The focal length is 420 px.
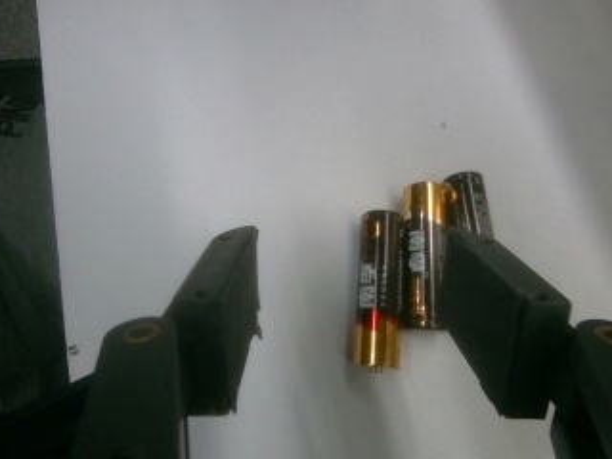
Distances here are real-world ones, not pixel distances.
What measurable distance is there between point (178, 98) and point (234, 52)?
2.9 cm

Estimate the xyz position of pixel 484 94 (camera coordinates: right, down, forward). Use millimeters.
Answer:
(72, -54, 166)

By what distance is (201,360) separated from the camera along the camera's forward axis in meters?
0.071

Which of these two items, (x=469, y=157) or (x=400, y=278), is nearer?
(x=400, y=278)

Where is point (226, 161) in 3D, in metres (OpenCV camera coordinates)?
(-0.028, -0.024, 0.150)

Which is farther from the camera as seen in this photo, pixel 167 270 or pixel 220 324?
pixel 167 270

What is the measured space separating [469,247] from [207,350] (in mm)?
56

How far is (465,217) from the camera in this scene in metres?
0.136

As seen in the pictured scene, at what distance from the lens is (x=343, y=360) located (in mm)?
132

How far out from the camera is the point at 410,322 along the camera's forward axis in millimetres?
127

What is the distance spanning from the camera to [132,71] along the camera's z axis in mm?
158

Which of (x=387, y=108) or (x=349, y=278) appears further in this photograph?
(x=387, y=108)

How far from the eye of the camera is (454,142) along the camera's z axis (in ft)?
0.519

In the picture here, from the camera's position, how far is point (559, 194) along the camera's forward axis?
15.5 centimetres

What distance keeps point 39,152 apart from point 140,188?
0.130 m

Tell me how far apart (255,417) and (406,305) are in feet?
0.189

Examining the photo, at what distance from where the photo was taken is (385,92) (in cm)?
16.3

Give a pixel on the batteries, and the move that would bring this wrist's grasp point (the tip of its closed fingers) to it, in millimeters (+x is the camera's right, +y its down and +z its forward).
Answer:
(415, 261), offset (24, 1, 17)
